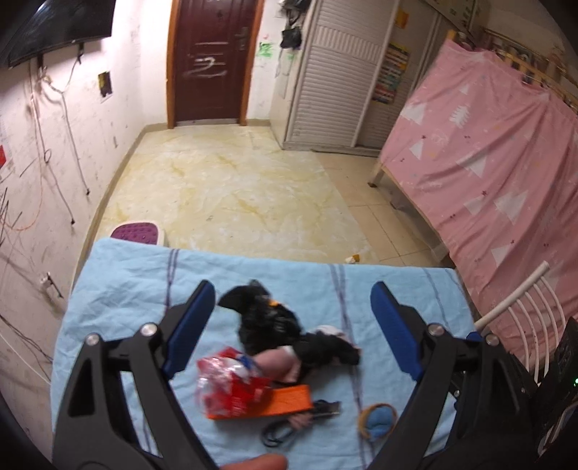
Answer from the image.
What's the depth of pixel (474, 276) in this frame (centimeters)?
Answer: approximately 97.8 centimetres
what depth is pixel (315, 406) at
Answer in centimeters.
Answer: approximately 15.4 centimetres
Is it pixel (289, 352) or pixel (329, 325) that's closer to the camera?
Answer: pixel (289, 352)
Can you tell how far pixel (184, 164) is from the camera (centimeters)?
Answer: approximately 161.9 centimetres
